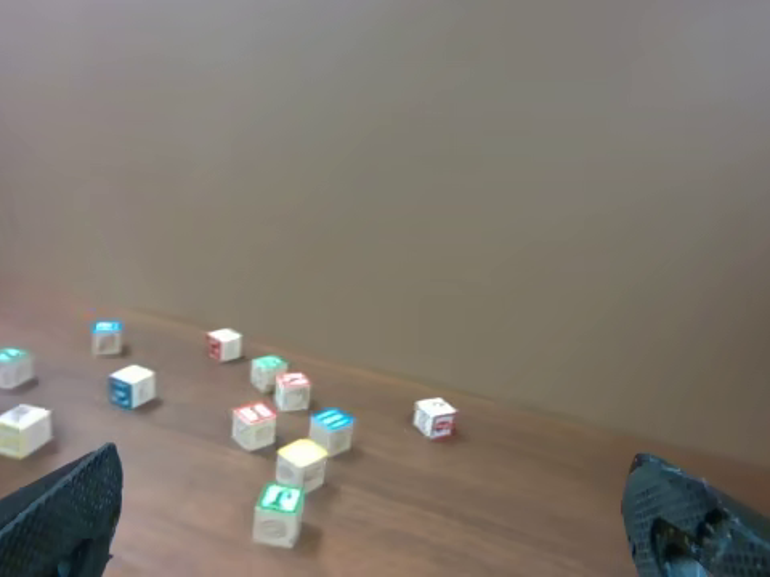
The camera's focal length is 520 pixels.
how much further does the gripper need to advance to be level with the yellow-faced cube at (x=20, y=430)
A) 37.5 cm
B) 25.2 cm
B)

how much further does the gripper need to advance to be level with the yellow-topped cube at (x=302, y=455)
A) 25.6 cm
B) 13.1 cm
A)

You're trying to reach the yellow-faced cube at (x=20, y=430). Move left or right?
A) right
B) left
B)

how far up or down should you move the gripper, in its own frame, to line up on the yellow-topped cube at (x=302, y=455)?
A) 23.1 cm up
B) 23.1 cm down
B)

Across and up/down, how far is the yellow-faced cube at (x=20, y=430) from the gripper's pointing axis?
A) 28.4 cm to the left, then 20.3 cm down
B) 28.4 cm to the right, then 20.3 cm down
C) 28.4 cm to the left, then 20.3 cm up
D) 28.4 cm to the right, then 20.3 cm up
A)

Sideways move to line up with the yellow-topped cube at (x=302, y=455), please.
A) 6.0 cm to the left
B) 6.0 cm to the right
A)

